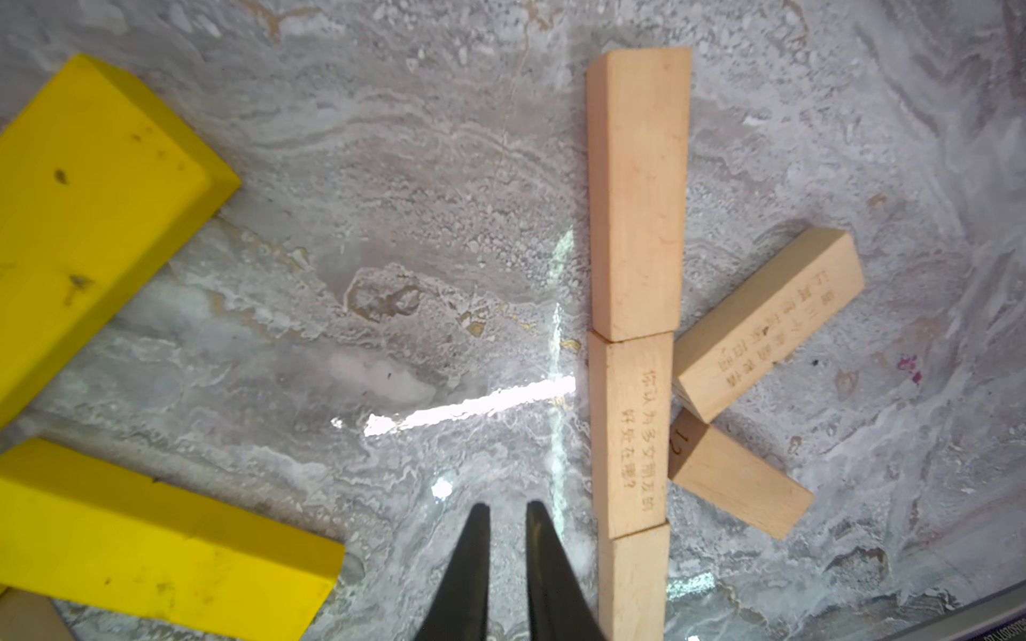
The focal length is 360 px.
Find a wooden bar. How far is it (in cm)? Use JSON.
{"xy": [810, 281], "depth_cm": 12.4}
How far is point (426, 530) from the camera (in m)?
0.134
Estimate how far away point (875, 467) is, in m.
0.183
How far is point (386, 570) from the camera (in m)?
0.135
